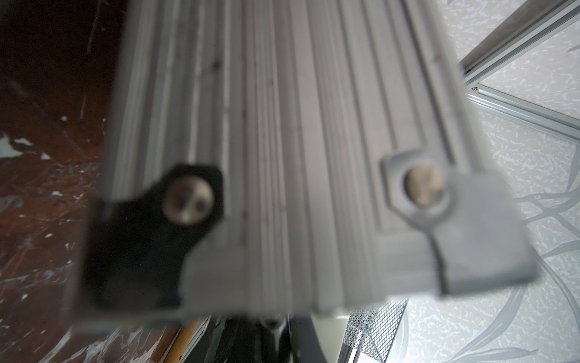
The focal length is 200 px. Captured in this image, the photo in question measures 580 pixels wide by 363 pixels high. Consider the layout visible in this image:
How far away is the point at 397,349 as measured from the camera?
0.495 m

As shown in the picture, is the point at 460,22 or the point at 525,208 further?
the point at 525,208

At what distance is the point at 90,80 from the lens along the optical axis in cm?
9.5

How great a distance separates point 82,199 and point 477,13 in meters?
0.600

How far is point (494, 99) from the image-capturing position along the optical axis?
493mm

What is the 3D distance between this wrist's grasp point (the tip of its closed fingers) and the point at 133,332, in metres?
0.226

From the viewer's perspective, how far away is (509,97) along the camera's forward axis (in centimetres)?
48.6

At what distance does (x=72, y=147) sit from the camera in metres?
0.099

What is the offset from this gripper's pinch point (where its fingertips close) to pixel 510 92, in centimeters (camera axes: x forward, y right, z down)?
(38.6, 52.7, -24.7)

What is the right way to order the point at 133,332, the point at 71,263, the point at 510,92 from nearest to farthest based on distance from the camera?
1. the point at 71,263
2. the point at 133,332
3. the point at 510,92

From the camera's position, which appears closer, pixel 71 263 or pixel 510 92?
pixel 71 263

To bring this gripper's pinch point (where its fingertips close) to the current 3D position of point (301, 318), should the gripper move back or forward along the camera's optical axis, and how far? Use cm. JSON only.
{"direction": "back", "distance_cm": 2.2}

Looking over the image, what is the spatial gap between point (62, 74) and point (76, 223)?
0.247 ft

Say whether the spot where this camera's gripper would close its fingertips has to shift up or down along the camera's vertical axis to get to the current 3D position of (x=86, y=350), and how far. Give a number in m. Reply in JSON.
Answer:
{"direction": "down", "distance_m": 0.073}

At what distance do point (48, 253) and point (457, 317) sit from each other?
2.351 ft

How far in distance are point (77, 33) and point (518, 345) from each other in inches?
33.87

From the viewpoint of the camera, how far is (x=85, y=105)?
3.84 inches

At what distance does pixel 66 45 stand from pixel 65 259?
10.7cm

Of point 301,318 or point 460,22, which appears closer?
point 301,318

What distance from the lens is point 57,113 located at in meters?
0.089

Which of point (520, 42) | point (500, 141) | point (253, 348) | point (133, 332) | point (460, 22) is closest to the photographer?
point (253, 348)

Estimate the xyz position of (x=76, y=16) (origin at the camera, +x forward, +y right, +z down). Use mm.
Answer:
(82, -86, -62)

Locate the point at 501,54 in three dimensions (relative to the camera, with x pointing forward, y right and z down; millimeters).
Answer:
(375, 394, -219)

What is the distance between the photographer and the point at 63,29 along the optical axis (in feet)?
0.263

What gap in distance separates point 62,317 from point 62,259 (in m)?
0.045

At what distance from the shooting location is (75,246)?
12.0cm

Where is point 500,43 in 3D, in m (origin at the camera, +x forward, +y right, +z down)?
(0.385, 0.403, -0.245)
